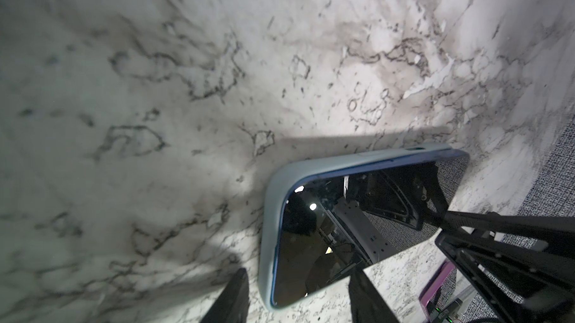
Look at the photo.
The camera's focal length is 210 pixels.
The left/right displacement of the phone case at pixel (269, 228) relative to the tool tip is 10 millimeters to the left.
